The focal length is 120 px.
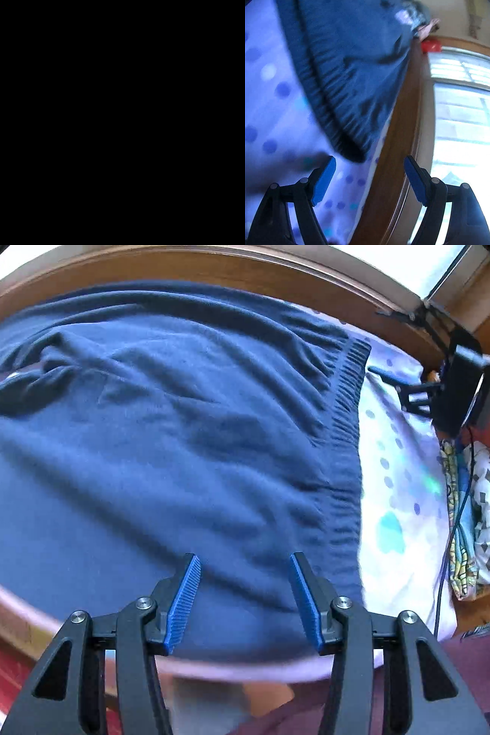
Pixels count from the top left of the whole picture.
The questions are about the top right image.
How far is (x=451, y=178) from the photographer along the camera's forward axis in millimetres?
306

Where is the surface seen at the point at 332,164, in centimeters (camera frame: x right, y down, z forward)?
(-3.6, 4.3, 11.0)

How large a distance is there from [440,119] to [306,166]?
0.581m

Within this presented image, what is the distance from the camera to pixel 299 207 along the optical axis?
43mm

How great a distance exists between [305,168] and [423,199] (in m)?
0.105

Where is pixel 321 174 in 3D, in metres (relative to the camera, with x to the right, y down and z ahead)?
(-0.037, 0.041, 0.081)

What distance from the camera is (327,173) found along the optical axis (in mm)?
91

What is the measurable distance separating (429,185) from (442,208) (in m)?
0.025

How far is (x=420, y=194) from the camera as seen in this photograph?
66mm

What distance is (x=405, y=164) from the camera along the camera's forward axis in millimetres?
105

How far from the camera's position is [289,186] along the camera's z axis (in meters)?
0.061

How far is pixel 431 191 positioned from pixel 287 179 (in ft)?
0.384

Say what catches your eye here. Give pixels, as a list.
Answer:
- frame rail (396, 143)

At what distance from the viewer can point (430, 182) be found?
0.220 ft

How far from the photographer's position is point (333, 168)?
10.9cm
